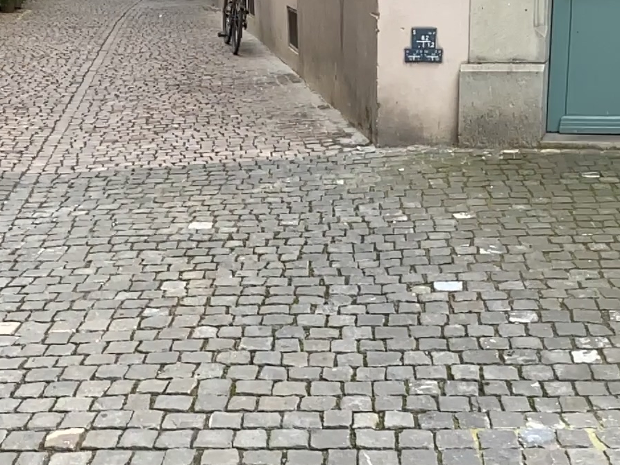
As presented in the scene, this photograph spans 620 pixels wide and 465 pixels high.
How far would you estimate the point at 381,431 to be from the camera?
3195 mm

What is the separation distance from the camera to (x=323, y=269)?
14.9 feet

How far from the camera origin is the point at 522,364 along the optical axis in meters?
3.62

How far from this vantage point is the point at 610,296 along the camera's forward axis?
4178 mm

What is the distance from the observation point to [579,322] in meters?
3.95

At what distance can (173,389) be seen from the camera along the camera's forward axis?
11.4 ft

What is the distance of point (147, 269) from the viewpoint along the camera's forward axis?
4612 mm

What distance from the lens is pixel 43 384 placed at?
3541 mm
